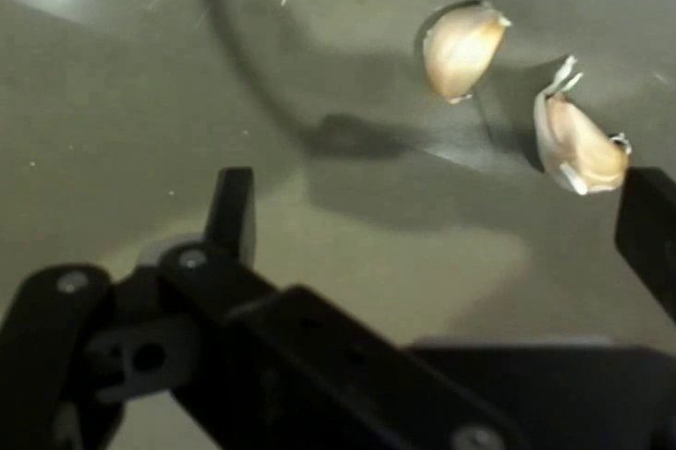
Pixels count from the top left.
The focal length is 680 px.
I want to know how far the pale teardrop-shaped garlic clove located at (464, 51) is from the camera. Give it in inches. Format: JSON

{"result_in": 7.6}

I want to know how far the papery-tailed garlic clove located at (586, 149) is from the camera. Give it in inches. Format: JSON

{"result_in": 8.1}

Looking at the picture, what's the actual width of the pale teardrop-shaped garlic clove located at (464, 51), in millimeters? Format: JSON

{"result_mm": 28}

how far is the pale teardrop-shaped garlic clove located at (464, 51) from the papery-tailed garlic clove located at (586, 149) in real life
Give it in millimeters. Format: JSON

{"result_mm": 51}

